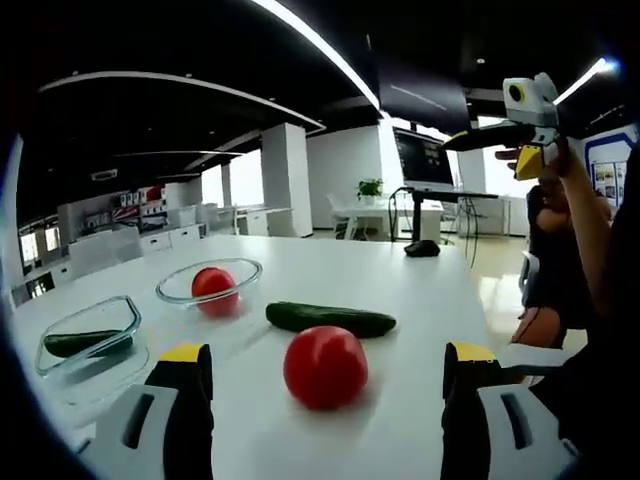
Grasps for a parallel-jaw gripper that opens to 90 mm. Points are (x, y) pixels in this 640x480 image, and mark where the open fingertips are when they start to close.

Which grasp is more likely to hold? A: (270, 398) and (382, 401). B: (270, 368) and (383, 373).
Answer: B

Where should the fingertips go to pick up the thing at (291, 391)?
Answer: [[270, 375], [379, 362]]

